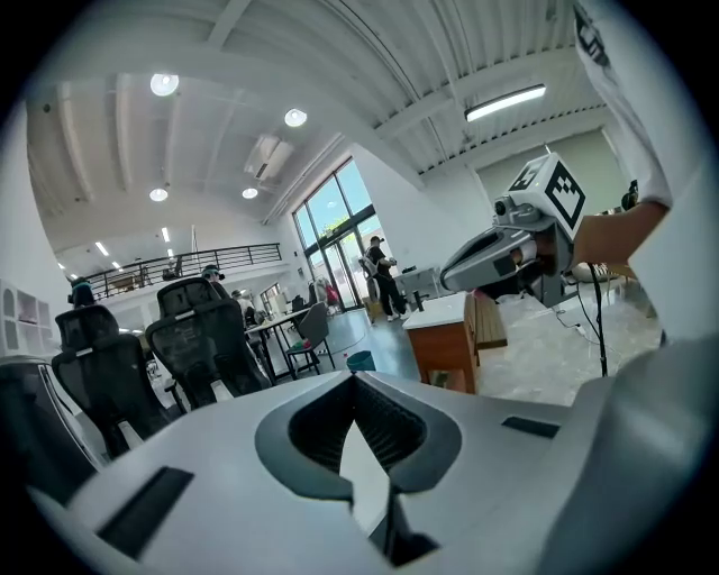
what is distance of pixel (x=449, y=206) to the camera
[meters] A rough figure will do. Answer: about 2.93 m
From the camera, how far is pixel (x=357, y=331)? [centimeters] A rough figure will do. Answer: about 309 cm
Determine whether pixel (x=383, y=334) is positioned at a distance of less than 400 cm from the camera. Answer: yep
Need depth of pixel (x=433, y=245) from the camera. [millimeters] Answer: about 3299 mm
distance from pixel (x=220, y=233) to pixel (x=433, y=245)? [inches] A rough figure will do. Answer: about 254 in
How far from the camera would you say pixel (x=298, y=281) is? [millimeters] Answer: about 6264 mm
